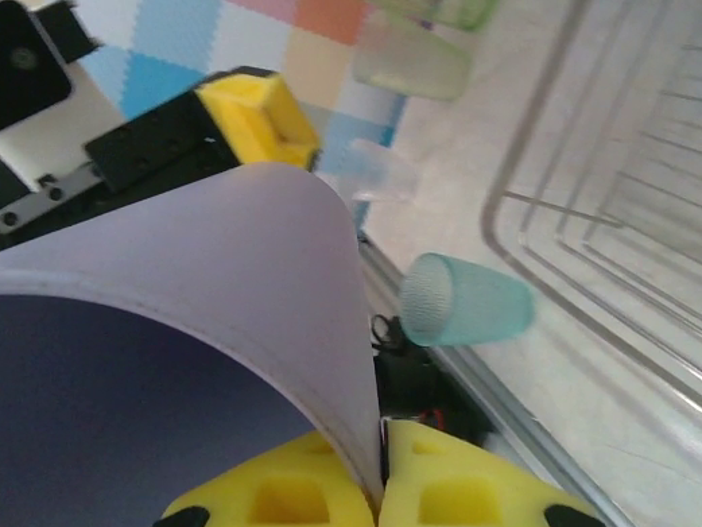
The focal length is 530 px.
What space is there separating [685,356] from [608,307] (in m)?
0.07

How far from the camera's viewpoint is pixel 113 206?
0.23 metres

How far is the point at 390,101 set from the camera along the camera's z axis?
0.75 m

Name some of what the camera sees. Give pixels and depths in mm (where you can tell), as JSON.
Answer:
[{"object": "teal cup", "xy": [468, 298], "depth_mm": 408}, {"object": "lavender cup", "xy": [185, 275], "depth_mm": 70}, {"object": "wire dish rack", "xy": [670, 194]}]

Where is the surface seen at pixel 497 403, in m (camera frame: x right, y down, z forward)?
(0.133, 0.127, 0.478)

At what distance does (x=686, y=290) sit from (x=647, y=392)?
0.245ft

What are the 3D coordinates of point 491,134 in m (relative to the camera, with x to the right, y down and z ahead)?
(0.145, -0.134, 0.539)

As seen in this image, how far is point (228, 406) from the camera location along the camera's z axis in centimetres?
14.5

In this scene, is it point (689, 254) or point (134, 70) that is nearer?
point (689, 254)

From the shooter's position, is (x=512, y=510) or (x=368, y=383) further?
(x=368, y=383)

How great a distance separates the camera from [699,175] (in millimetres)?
342

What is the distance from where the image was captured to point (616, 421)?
14.74 inches

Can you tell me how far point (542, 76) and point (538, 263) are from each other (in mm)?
177

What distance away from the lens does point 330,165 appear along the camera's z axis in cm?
76.2

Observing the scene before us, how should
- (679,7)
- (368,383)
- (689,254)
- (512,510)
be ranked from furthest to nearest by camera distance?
1. (679,7)
2. (689,254)
3. (368,383)
4. (512,510)

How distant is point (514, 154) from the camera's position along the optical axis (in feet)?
1.65

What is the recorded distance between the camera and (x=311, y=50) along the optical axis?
2.237ft

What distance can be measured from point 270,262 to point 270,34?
2.092 ft
